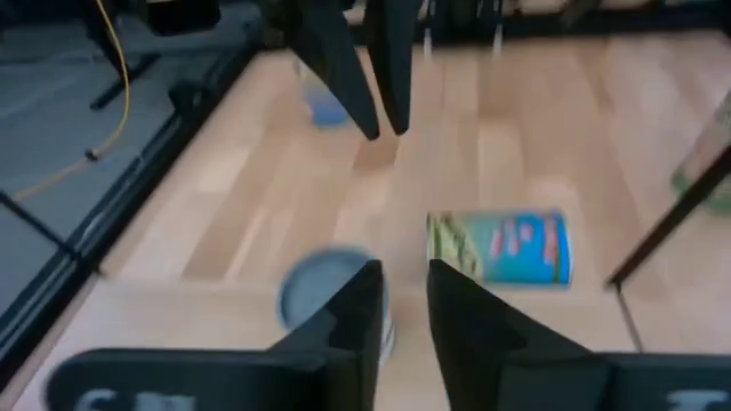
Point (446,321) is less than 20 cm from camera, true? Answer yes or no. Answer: yes
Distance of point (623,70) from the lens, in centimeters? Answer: around 48.9 cm
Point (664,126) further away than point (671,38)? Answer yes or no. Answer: no
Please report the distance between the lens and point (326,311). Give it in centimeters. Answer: around 7.3 cm
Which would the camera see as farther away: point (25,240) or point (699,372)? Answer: point (25,240)
